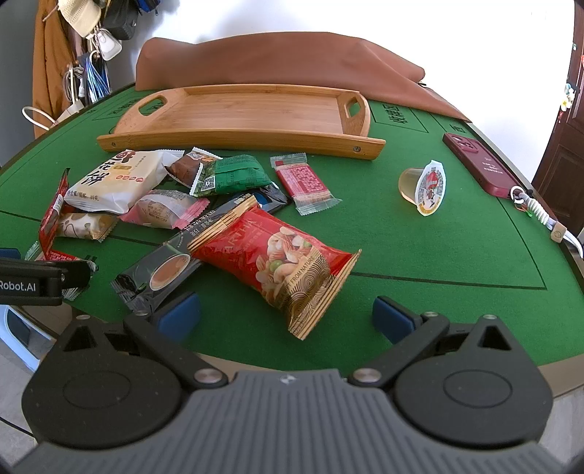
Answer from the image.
Operator: Estimate the distance from the camera to the spot at (x=493, y=209). Reply in plain English.
Robot: I'd say 9.3 in.
Operator: How far is the spot at (x=285, y=97) from the spot at (x=493, y=209)? Reply in plain English.
Robot: Close to 14.8 in.
Operator: Looking from the camera, how much further away is the spot at (x=148, y=40) than the spot at (x=285, y=97)? Reply in plain English.
Robot: My estimate is 2.9 in.
Operator: What's the z-distance of the spot at (x=164, y=163) from the camera? Reply in plain English.
Robot: The depth is 9.6 in.
Operator: Say the depth of the spot at (x=479, y=100). Reply in plain English.
Robot: About 32.6 in from the camera.
Operator: Now determine: the spot at (x=458, y=139) or the spot at (x=499, y=256), which is farther from the camera? Reply in plain English.
Robot: The spot at (x=458, y=139) is the more distant one.
Operator: I need the actual distance from the spot at (x=164, y=163) to the spot at (x=479, y=100), not the on-screen one. Reply in plain English.
Robot: Roughly 46.8 in in a straight line.
Operator: Distance between the spot at (x=148, y=40) and the spot at (x=499, y=256) please
Reply in plain English.
Robot: Close to 32.8 in.
